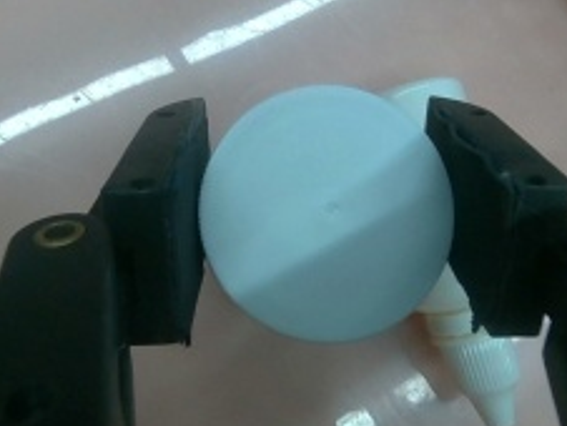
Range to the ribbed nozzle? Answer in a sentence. Measured from the camera, the ribbed nozzle is 12.4 centimetres away.
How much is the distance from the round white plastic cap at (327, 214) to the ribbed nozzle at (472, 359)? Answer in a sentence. A straight line from the round white plastic cap to the ribbed nozzle would be 6.5 centimetres long.
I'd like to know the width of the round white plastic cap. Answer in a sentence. A gripper closing on the round white plastic cap needs an opening of about 4.2 centimetres.
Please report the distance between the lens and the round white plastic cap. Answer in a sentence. In camera coordinates, the round white plastic cap has a depth of 8.5 centimetres.
